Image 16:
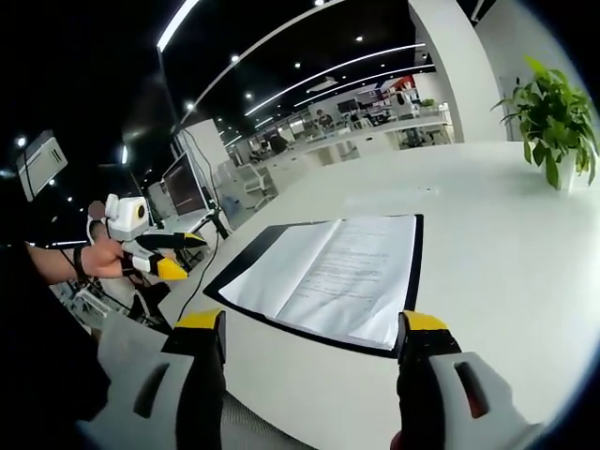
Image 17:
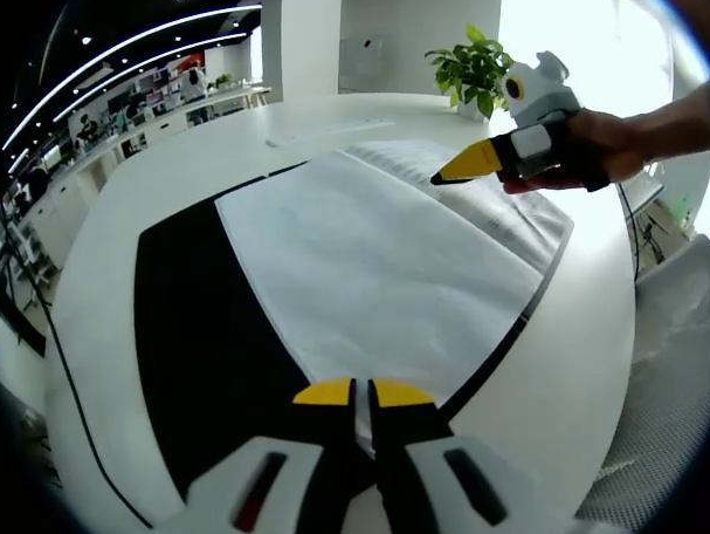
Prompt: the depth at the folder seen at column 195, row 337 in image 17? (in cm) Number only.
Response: 13.6

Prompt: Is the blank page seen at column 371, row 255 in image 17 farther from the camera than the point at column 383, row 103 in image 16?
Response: No

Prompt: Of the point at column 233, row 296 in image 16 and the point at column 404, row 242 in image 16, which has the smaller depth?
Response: point at column 404, row 242 in image 16

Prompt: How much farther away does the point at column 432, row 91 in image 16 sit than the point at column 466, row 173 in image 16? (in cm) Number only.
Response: 364.5

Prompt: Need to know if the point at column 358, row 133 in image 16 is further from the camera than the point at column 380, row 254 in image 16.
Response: Yes

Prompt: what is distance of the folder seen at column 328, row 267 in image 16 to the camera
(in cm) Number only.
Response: 35.5

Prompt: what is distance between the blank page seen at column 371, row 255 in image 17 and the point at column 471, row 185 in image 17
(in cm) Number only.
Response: 17.8

